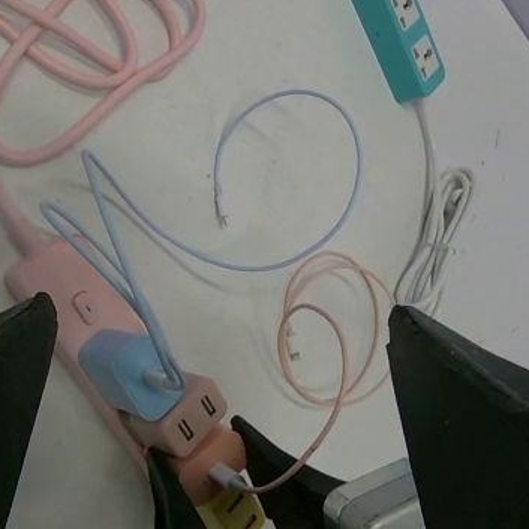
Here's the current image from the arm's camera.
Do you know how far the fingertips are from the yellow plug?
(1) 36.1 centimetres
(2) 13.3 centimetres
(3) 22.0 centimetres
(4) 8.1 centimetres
(3)
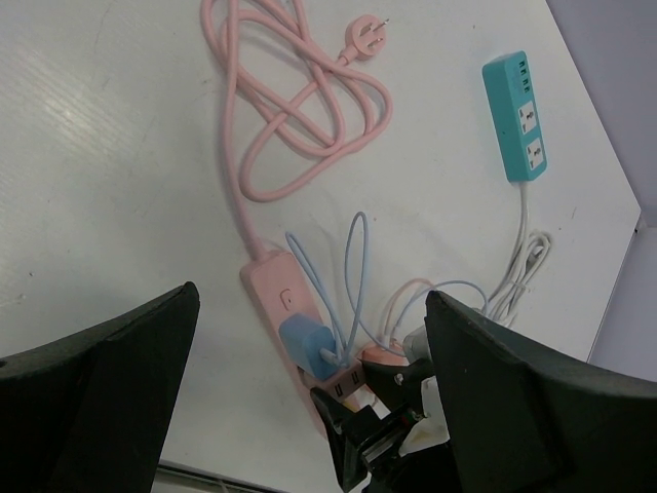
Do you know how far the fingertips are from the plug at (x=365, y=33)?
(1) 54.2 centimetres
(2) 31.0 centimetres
(2)
